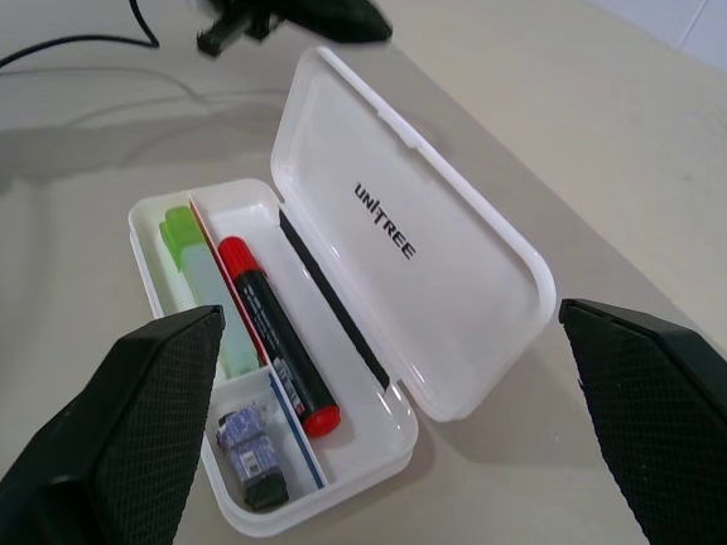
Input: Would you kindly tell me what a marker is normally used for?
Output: A marker is normally used for writing or drawing.
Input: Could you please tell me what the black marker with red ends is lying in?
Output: It is lying in a compartment of the white case.
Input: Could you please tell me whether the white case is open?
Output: Yes, it is open.
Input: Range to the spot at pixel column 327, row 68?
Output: 10.1 inches
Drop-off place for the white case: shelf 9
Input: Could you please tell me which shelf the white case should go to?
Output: The white case should go to shelf 9.
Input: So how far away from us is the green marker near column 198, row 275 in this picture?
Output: 10.1 inches
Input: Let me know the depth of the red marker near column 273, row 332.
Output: 9.2 inches
